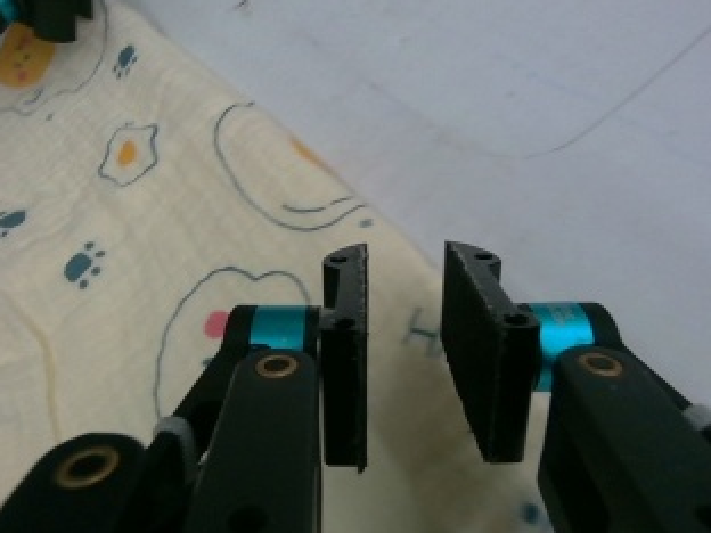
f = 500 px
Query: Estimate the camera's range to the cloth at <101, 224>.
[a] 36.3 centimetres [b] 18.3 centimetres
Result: [b] 18.3 centimetres
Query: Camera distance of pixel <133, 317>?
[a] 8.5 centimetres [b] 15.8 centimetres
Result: [b] 15.8 centimetres
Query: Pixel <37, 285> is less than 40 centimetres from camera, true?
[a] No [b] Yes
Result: [b] Yes
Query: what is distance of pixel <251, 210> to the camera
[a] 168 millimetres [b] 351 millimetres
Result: [a] 168 millimetres
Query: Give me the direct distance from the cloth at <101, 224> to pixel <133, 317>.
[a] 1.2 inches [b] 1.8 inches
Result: [b] 1.8 inches
